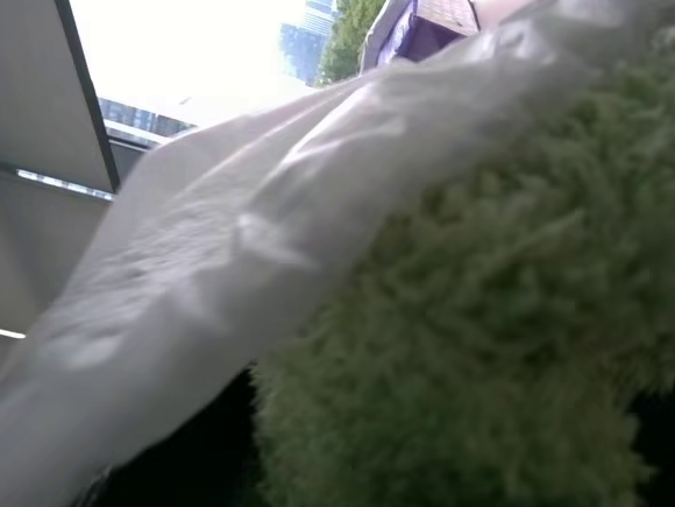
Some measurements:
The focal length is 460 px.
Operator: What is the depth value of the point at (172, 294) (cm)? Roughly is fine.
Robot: 6cm
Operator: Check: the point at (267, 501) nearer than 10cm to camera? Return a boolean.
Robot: true
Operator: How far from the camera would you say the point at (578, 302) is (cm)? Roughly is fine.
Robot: 6cm
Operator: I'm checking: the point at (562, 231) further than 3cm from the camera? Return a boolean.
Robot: true
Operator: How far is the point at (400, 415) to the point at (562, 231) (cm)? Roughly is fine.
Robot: 3cm
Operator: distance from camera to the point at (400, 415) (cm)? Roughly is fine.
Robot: 6cm
